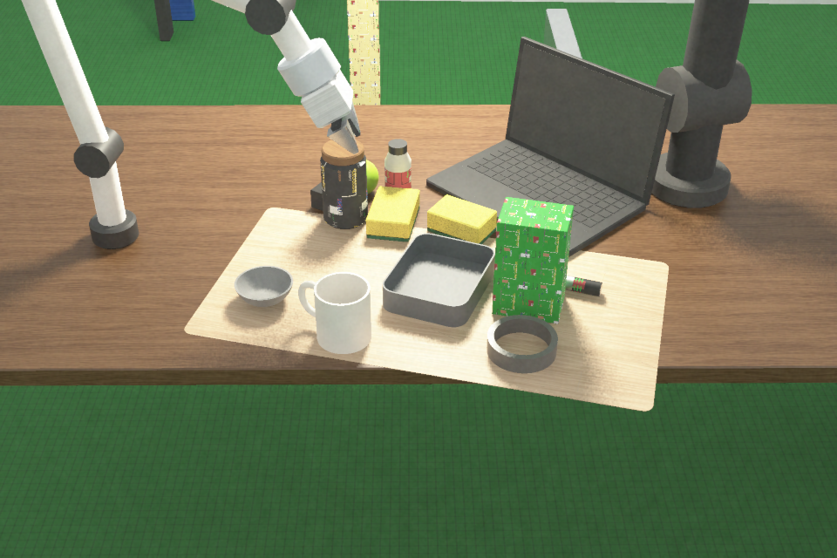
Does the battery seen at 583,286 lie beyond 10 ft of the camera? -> No.
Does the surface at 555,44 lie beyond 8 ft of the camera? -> Yes.
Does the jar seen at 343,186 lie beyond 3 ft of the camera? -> Yes.
